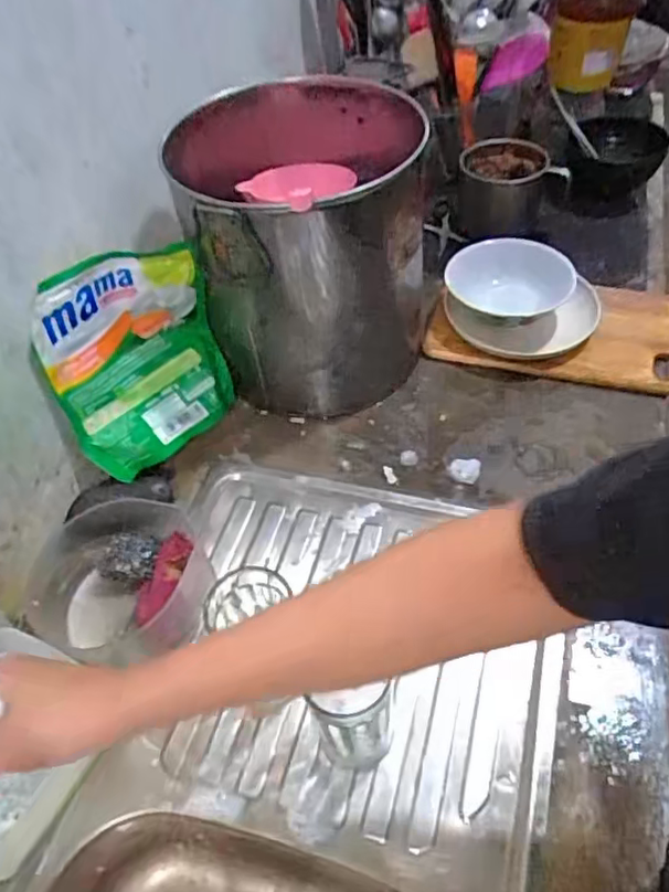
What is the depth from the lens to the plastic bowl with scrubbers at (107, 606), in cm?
63.2
